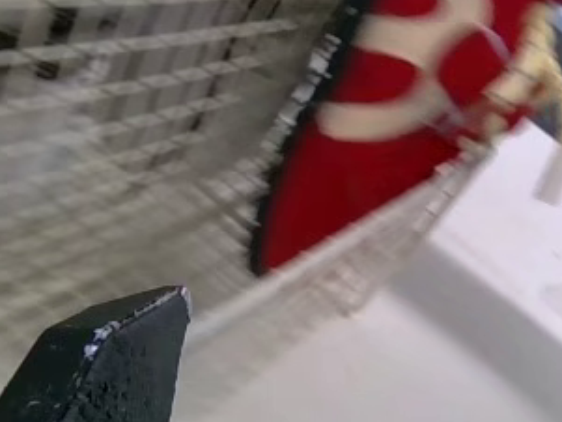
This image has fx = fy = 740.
Q: Report the depth value at point <99, 348>.
1. 7.4 centimeters
2. 35.4 centimeters
3. 16.2 centimeters
4. 77.1 centimeters
A: 1
Q: Tell me the distance between the camera and point <368, 139>.
1. 25.5 centimeters
2. 53.1 centimeters
3. 110.6 centimeters
A: 1
Q: Can you tell if point <53, 331> is more than 4.1 centimeters away from the camera?
1. No
2. Yes
A: 2
Q: Compute the depth of point <467, 393> in camera coordinates.
1. 35.7 centimeters
2. 19.5 centimeters
3. 65.4 centimeters
A: 1
Q: How distant is point <99, 348> from point <228, 45>?
1. 15.3 centimeters
2. 34.8 centimeters
3. 23.1 centimeters
4. 10.1 centimeters
A: 1
Q: Which of point <228, 45> and point <168, 150> is at the front, depth-wise?
1. point <168, 150>
2. point <228, 45>
A: 2
Q: What is the direct line distance between point <368, 139> and point <467, 393>?
1. 16.7 centimeters
2. 27.9 centimeters
A: 1
Q: the depth at point <234, 75>?
1. 23.5 centimeters
2. 45.8 centimeters
3. 12.0 centimeters
A: 1
